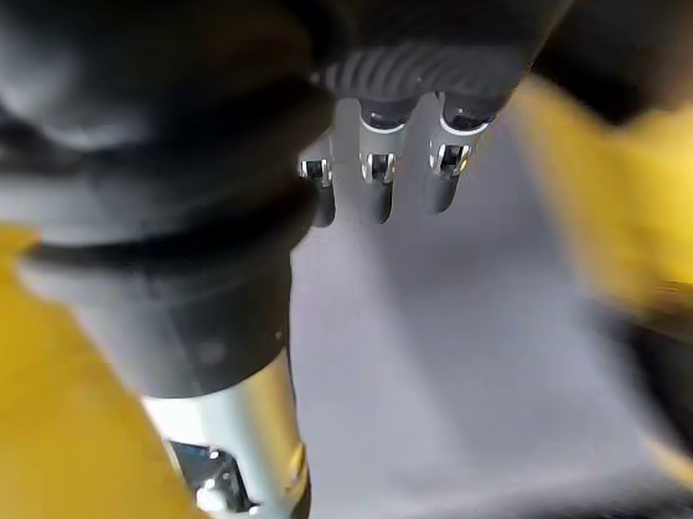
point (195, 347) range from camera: 0.069 metres
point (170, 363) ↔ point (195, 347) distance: 0.008 metres
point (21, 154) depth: 0.052 metres
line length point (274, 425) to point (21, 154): 0.072 metres
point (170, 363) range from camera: 0.071 metres
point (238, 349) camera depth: 0.073 metres
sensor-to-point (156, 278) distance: 0.057 metres
